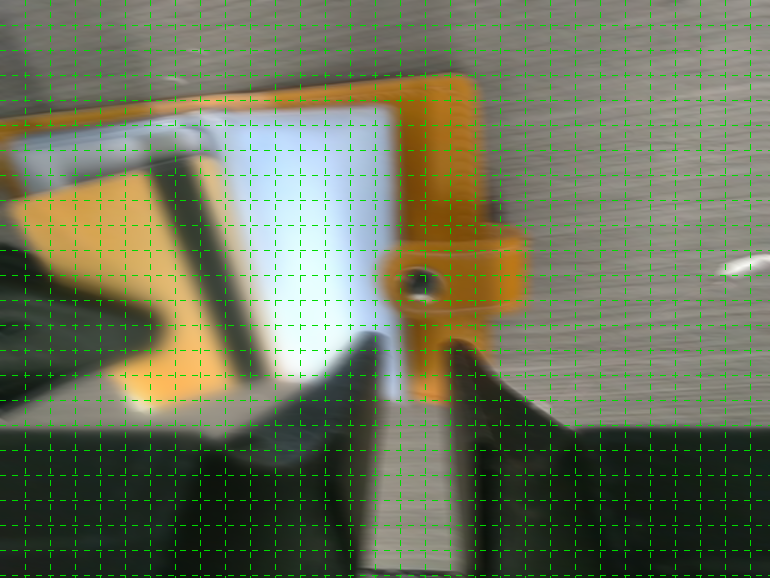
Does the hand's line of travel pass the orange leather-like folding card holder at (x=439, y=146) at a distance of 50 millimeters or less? yes
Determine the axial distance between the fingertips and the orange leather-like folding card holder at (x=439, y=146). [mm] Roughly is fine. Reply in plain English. Counting only the direction the gripper points, the orange leather-like folding card holder at (x=439, y=146) is ahead of the jaw tips by 44 millimeters.
